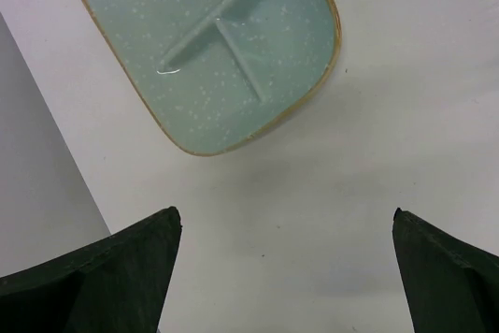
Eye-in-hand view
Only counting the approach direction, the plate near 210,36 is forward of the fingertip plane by 132 millimeters.
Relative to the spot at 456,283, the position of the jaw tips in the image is higher.
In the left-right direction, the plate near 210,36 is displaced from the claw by 50 millimeters left.
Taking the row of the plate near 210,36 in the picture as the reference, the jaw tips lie below it.
